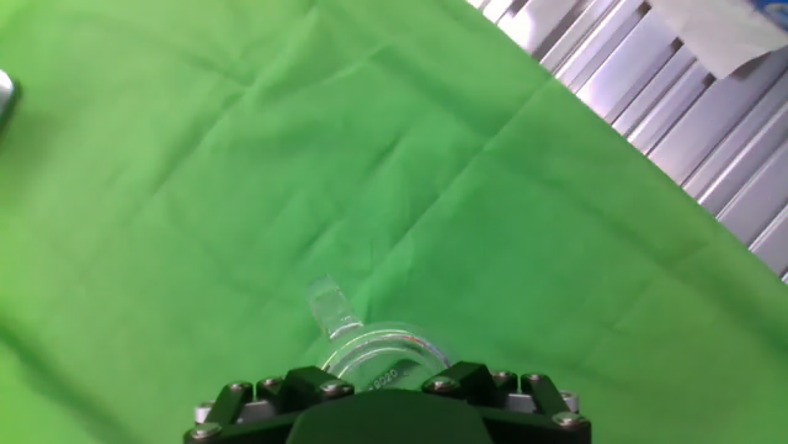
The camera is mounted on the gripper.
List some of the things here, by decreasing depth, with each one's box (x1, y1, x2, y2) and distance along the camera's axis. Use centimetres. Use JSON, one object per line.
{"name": "green cloth", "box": [0, 0, 788, 444], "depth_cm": 46.3}
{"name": "white paper", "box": [649, 0, 788, 79], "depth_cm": 44.0}

